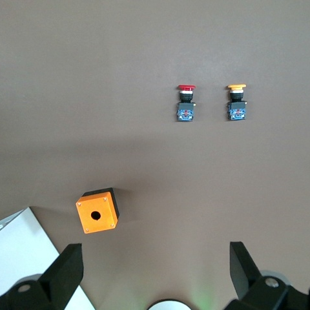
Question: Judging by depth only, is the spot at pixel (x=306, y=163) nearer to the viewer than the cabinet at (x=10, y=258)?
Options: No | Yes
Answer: No

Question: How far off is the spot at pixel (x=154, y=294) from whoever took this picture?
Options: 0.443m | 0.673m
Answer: 0.673m

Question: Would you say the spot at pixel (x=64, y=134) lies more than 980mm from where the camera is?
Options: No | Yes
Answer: No

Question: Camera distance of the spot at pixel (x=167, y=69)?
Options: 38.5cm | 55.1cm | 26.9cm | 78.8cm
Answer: 55.1cm

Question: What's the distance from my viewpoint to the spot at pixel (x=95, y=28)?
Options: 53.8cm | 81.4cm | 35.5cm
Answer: 53.8cm

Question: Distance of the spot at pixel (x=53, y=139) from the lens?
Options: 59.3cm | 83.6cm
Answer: 59.3cm

